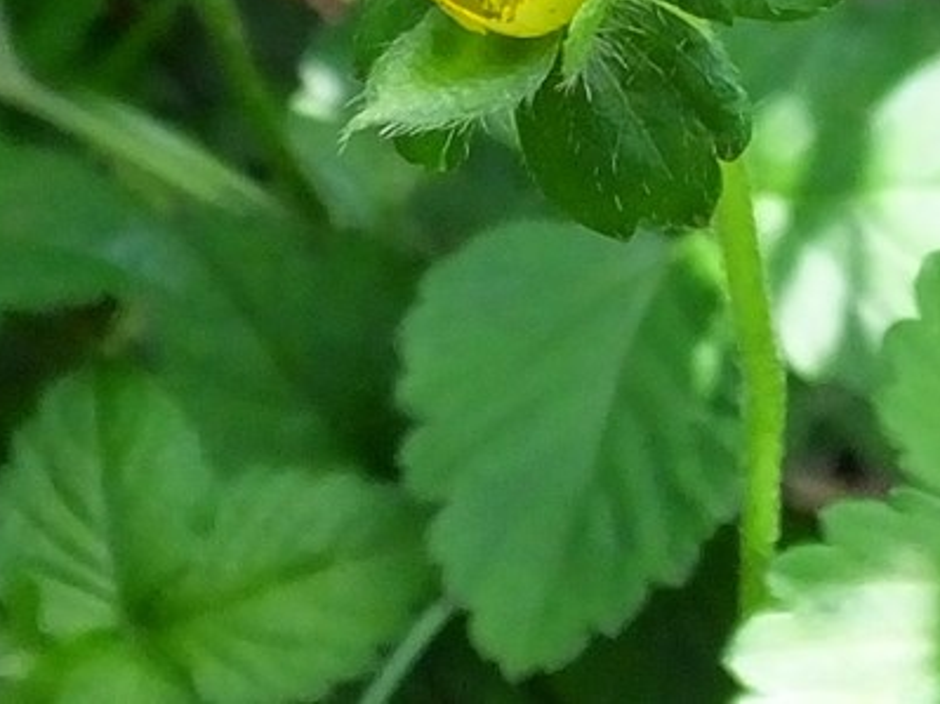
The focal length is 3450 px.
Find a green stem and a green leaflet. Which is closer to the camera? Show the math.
Green stem: pixel (752, 387), depth ≈ 15.3 cm
Green leaflet: pixel (566, 432), depth ≈ 18.0 cm
Comparison: 15.3 < 18.0
Closer: green stem
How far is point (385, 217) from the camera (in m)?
0.20
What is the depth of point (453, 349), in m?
0.18
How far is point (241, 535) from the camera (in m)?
0.17
